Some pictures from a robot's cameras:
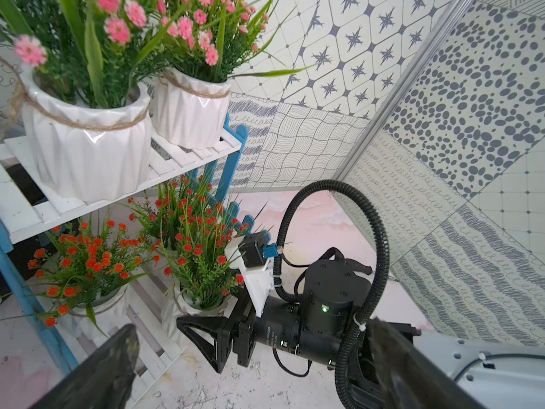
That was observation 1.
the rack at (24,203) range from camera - 16.9 cm
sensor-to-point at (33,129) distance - 15.6 cm
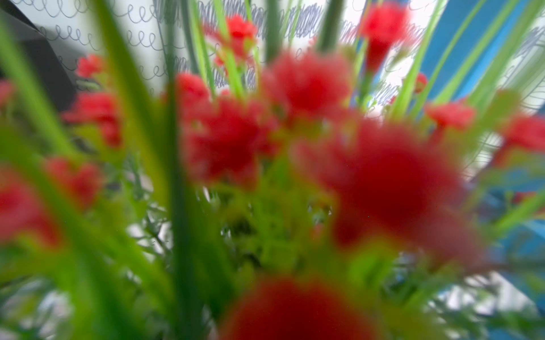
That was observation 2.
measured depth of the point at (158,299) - 7.0 cm
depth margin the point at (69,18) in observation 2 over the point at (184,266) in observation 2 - 14.3 cm
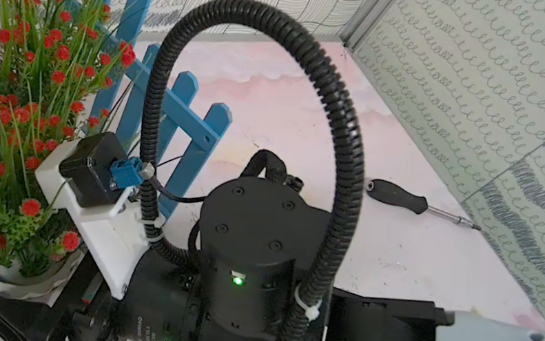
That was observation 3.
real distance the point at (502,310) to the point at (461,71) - 34.6 cm
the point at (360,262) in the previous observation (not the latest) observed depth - 5.3 cm
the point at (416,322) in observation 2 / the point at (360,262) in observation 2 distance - 3.1 cm
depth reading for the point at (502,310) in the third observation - 69.1 cm
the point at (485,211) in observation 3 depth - 83.7 cm
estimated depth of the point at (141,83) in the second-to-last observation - 5.4 cm
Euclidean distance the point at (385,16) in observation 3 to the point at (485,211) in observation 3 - 35.8 cm
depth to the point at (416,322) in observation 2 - 6.0 cm
